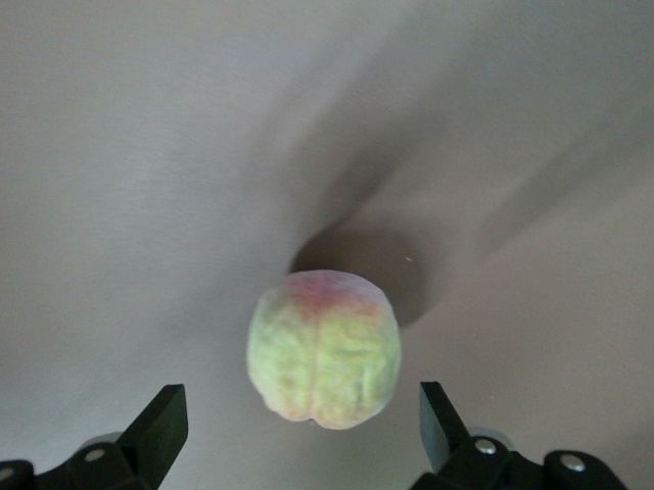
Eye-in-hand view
From this vantage point, how far off is point (379, 336)? Answer: About 17.0 centimeters
Does the yellowish-green fruit @ (324, 347) lie farther from the camera than point (66, 313)? Answer: No
camera to point (331, 406) distance pls Answer: About 16.5 centimeters
Please tell me whether point (300, 327) or point (111, 289) is farther from the camera. Answer: Point (111, 289)
